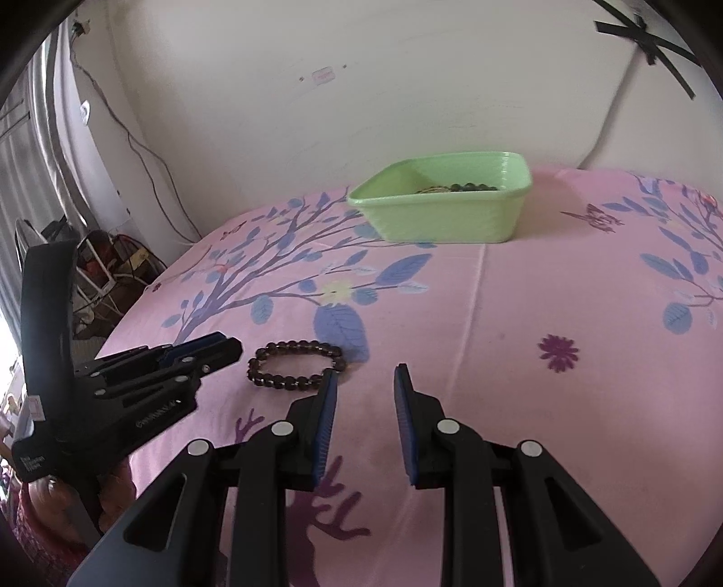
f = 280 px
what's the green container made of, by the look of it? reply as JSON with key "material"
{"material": "plastic"}
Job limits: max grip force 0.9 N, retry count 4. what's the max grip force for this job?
0.9 N
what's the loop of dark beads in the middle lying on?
the pink printed cloth
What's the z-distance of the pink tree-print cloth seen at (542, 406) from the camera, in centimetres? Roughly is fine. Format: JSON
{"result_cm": 11}
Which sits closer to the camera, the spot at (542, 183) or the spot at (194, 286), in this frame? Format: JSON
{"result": "spot at (542, 183)"}
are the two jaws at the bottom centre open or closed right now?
The jaws are open.
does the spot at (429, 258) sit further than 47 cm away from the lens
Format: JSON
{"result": false}
